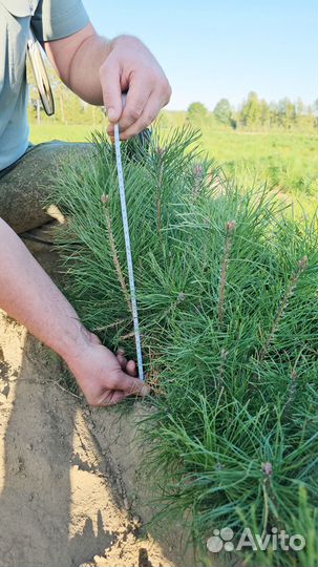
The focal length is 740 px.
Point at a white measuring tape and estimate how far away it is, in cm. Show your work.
Position in the image: (129, 252)
Edges: (117, 124), (142, 378)
Size in the image = sqrt((142 - 117)^2 + (378 - 124)^2) = 255 px
Physical size ≈ 36.0 cm
Distance = focal length * physical size / size in the image = 740 * 36.0 / 255 = 104.5 cm
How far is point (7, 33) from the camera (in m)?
1.27
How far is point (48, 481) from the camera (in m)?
1.00
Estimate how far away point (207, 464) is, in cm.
85.7
